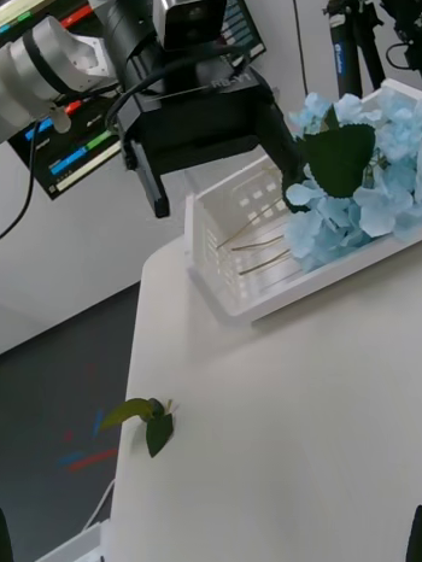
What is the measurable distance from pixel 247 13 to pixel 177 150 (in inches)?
73.03

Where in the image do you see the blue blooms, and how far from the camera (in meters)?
(330,228), 0.574 meters

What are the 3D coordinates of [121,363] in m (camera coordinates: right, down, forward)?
(-0.426, 0.392, 2.232)

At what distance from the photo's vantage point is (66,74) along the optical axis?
0.44 meters

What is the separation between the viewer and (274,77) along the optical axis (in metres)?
2.14

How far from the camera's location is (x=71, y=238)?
8.522ft

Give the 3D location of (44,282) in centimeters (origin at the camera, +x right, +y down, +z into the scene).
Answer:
(-97.8, 1.1, 274.8)

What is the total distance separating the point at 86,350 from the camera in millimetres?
2526

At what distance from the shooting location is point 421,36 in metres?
0.92

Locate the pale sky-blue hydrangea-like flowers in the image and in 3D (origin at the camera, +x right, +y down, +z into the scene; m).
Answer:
(379, 174), at (0.181, -0.115, 0.516)

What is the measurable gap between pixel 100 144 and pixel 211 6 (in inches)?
65.50

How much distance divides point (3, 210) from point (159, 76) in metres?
2.42

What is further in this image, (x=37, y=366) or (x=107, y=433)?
(x=37, y=366)

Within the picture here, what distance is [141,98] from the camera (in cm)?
33.4

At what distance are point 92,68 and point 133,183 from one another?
80.10 inches

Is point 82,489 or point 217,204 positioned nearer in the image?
point 217,204

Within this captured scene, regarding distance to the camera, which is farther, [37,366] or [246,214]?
[37,366]

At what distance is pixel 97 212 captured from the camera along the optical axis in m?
2.52

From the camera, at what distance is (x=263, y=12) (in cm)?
201.4
